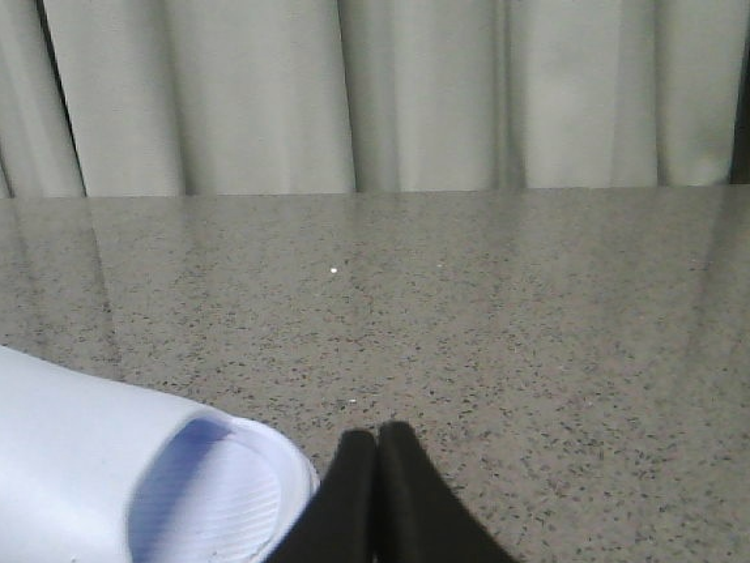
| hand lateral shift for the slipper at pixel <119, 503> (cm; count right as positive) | -7.1 |
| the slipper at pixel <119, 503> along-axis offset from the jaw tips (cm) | 4.9 |
